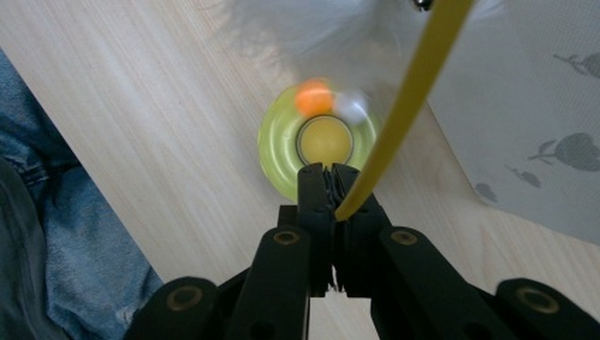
How far is point x=364, y=72 from me, looking through this camera?
(1) 5.6 centimetres (2) 50.9 centimetres (3) 24.5 centimetres (4) 11.7 centimetres
3
Find the depth of point x=30, y=268.
(1) 7.6 centimetres (2) 26.4 centimetres (3) 14.2 centimetres (4) 49.4 centimetres
2
How far away does point x=188, y=264 sit from the point where this was shot?
(1) 45.7 centimetres (2) 14.7 centimetres (3) 25.9 centimetres (4) 80.6 centimetres
3
Between point x=188, y=264 and point x=399, y=199, how far is it?
(1) 18.5 centimetres (2) 38.1 centimetres (3) 78.3 centimetres
1
